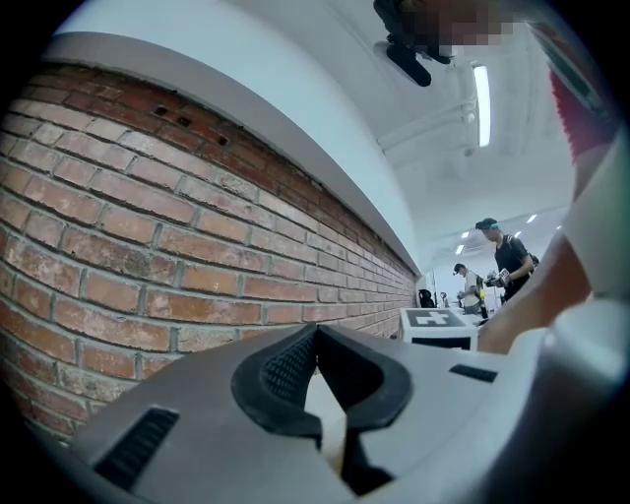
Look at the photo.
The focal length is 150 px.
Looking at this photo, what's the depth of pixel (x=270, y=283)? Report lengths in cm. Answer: Roughly 35.3 cm
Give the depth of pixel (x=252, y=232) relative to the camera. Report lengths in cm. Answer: Roughly 34.4 cm
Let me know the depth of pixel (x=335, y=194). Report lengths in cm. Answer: Roughly 61.3 cm
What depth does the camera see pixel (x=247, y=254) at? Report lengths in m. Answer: Roughly 0.324 m
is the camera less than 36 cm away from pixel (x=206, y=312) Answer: Yes
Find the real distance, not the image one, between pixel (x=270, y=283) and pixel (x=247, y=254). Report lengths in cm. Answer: Roughly 9.0 cm
